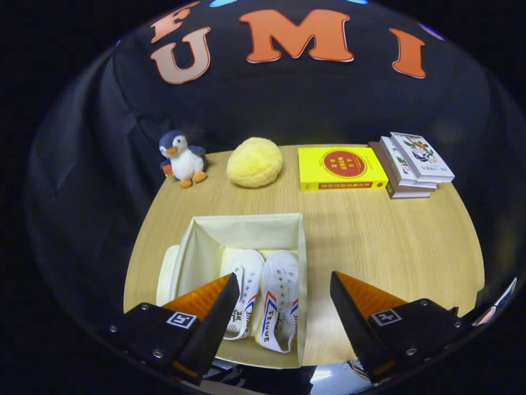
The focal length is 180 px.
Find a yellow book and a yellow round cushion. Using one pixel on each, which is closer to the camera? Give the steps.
Yellow book: at (341, 168), depth ≈ 51.8 cm
Yellow round cushion: at (254, 162), depth ≈ 47.1 cm
Depths: 47.1 < 51.8
Closer: yellow round cushion
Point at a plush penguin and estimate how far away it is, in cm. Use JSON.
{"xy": [183, 158], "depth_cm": 52.2}
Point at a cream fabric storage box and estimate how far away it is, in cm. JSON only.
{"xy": [246, 230], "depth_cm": 31.5}
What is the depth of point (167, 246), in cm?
43.4
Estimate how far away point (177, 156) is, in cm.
50.6
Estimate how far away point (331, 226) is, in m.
0.441
